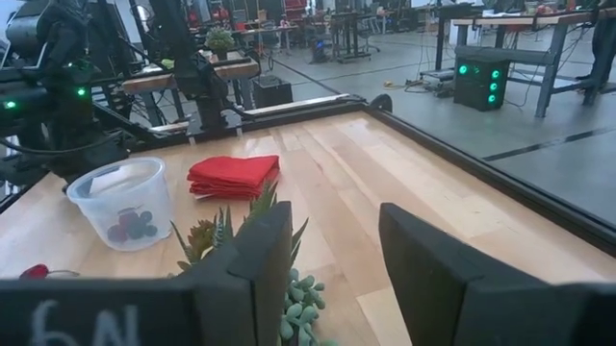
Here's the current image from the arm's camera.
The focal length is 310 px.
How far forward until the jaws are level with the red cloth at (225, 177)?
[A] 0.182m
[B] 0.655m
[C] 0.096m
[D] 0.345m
[D]
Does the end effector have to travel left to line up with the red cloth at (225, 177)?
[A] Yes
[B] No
[A]
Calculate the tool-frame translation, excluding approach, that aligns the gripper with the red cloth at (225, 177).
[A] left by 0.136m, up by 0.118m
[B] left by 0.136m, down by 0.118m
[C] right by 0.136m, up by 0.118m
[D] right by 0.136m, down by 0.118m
[B]
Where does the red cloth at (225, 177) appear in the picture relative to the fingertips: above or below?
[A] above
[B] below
[A]
